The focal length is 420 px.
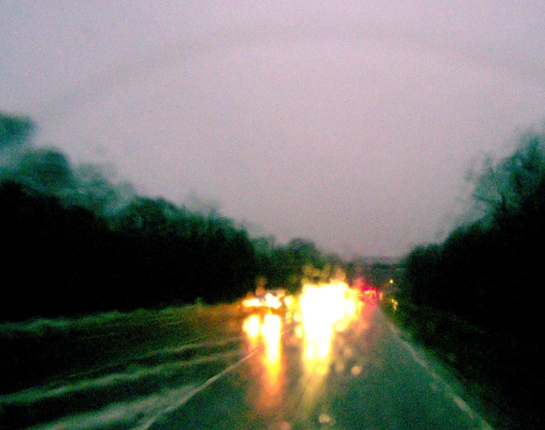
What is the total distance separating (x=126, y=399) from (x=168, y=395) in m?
0.60

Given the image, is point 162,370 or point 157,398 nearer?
point 157,398

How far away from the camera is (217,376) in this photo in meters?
7.32

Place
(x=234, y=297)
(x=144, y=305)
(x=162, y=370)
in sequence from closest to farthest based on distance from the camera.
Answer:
1. (x=162, y=370)
2. (x=144, y=305)
3. (x=234, y=297)

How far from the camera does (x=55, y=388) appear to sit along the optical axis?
6.91m

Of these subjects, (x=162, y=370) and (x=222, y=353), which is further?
(x=222, y=353)

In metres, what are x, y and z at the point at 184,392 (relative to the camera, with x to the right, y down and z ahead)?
(-1.33, 2.65, 6.26)

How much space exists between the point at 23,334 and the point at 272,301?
45.4 feet

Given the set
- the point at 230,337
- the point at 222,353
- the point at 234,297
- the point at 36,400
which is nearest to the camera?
the point at 36,400

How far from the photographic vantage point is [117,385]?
7338 millimetres

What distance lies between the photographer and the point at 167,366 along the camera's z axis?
8.51m

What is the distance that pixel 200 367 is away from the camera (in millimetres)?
8710

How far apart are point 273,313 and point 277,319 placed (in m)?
0.48

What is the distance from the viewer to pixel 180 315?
2705 cm

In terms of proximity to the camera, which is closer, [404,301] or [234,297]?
[404,301]

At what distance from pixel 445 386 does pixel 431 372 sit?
107 cm

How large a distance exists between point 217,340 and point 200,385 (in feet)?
19.4

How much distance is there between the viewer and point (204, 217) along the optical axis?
4596cm

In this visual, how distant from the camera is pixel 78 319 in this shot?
23879 mm

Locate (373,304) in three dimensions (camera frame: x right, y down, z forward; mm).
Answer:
(8947, 7795, 35799)

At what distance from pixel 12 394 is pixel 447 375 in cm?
685

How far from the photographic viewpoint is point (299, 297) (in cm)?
5144

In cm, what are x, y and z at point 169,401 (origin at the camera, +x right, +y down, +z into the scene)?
(-146, 262, 593)
